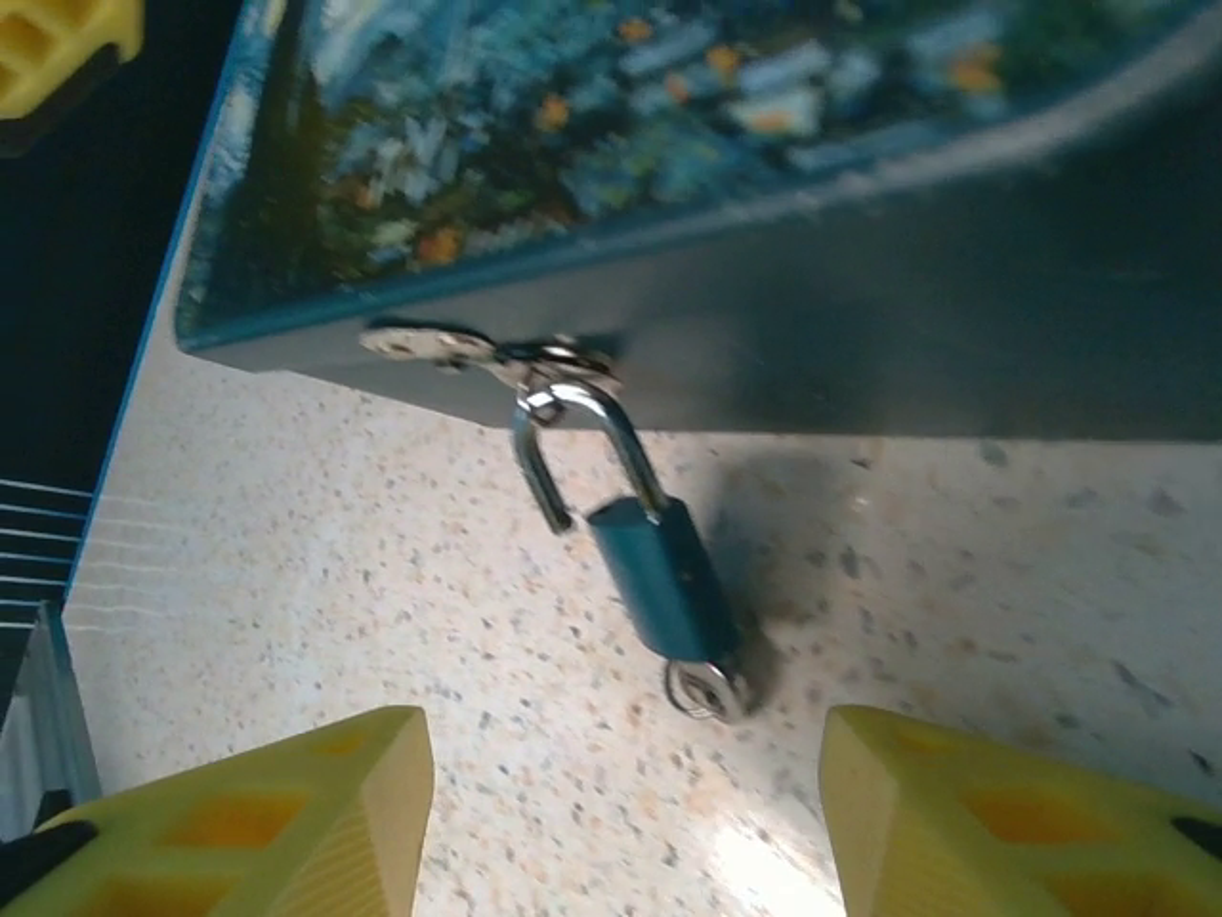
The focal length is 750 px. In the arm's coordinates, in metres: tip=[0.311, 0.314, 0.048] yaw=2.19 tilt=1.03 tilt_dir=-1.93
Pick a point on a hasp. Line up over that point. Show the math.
Hasp: at (478, 350)
Going straight down, the gripper lands at: (787, 738)
Error right in the image ≈ -0.001 m
Error up in the image ≈ 0.046 m
Image right, in the arm's axes = (cos(yaw), sin(yaw)) = (cos(2.19), sin(2.19)) = (-0.580, 0.814)
Image up, in the arm's axes = (-sin(yaw), cos(yaw)) = (-0.814, -0.580)
Move = error right × image right + error up × image up = -0.001 × (-0.580, 0.814) + 0.046 × (-0.814, -0.580) = (-0.037, -0.027) m
Target = tip + move = (0.311, 0.314) + (-0.037, -0.027) = (0.274, 0.287) m
Length of the move = √((-0.037)² + (-0.027)²) = 0.046 m
Lined up to begin with (within 0.02 m)? 0.046 ≥ 0.02, so no
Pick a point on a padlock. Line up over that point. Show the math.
Padlock: at (650, 554)
Going straight down, the gripper lands at: (787, 738)
Error right in the image ≈ -0.004 m
Error up in the image ≈ 0.026 m
Image right, in the arm's axes = (cos(yaw), sin(yaw)) = (cos(2.19), sin(2.19)) = (-0.580, 0.814)
Image up, in the arm's axes = (-sin(yaw), cos(yaw)) = (-0.814, -0.580)
Move = error right × image right + error up × image up = -0.004 × (-0.580, 0.814) + 0.026 × (-0.814, -0.580) = (-0.019, -0.018) m
Target = tip + move = (0.311, 0.314) + (-0.019, -0.018) = (0.292, 0.296) m
Length of the move = √((-0.019)² + (-0.018)²) = 0.026 m
Lined up to begin with (within 0.02 m)? 0.026 ≥ 0.02, so no
